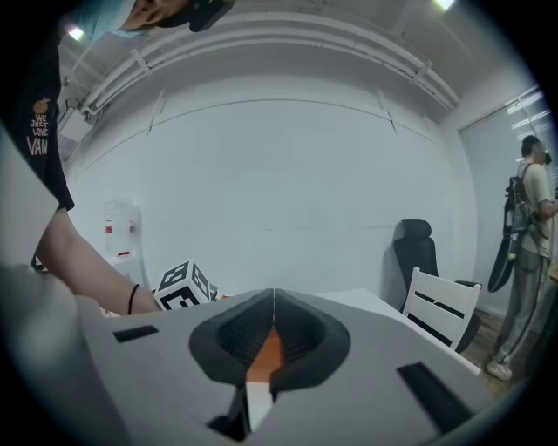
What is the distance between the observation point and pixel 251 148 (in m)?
0.848

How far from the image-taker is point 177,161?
33.10 inches

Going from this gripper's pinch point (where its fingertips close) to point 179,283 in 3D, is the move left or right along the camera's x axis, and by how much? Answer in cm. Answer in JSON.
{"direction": "left", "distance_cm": 12.9}

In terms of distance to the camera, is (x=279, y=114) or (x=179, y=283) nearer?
(x=179, y=283)

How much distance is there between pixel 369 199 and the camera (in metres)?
0.848

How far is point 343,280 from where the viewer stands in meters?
0.824

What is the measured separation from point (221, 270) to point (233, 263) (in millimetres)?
104

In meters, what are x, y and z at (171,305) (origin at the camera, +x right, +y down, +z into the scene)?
(-0.156, 0.120, 0.142)

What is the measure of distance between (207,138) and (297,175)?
0.754m

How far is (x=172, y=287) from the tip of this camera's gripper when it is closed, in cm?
14.9

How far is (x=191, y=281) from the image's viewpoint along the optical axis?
0.511 feet

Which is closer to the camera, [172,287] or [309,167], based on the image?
[172,287]

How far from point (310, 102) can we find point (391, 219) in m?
1.170

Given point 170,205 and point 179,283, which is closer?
point 179,283

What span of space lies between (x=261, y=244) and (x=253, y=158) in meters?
0.581

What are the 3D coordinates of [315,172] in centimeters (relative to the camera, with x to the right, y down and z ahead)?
(25.2, -34.3, 84.9)

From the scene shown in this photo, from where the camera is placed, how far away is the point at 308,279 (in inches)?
32.32

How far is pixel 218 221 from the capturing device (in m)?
0.829

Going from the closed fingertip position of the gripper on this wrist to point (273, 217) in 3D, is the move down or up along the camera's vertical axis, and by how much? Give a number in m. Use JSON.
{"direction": "up", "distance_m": 0.089}

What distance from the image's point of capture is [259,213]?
83.3cm

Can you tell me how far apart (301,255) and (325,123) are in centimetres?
103.2

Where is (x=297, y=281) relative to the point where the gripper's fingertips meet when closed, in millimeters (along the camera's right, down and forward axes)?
(135, 334, 712)

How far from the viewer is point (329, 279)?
0.823 metres

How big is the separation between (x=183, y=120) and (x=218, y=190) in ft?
2.751

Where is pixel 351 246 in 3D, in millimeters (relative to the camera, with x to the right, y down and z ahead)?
(507, 159, 834)
